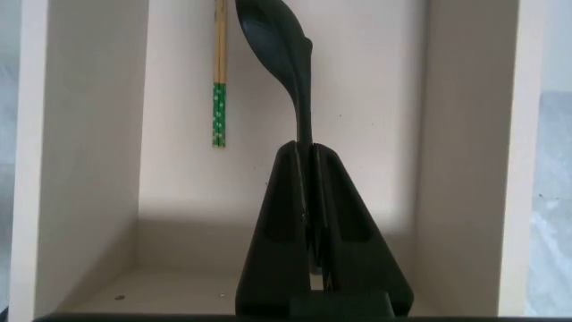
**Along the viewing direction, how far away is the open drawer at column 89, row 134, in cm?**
Approximately 25.3 centimetres

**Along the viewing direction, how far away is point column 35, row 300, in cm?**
Approximately 21.0 centimetres

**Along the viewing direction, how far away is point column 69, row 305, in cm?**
Approximately 23.5 centimetres

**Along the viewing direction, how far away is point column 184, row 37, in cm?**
Approximately 34.3 centimetres

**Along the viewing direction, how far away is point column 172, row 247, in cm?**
Approximately 34.0 centimetres

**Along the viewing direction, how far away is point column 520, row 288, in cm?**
Approximately 18.8 centimetres

